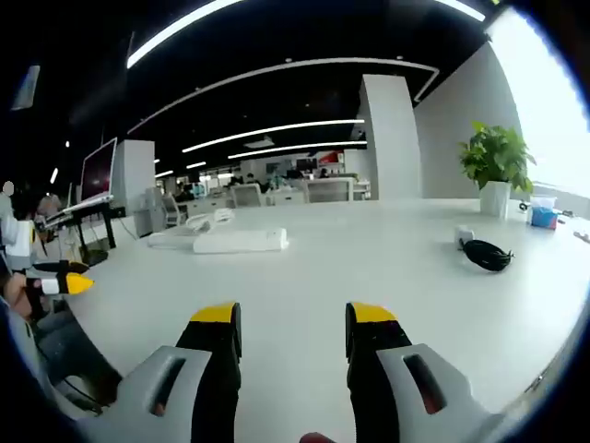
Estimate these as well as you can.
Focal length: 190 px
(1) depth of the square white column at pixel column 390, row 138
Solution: Approximately 266 cm.
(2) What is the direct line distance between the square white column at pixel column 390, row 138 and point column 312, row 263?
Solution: The distance is about 310 cm.
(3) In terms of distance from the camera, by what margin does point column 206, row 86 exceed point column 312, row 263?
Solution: About 216 cm.
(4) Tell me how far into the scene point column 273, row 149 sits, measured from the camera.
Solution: Around 492 cm.
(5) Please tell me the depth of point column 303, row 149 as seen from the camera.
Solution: Its depth is about 493 cm.
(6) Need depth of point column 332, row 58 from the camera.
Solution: I'd say 201 cm.
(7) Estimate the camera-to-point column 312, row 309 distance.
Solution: Somewhere near 19 cm.
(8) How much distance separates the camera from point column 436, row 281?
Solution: That's 21 cm.
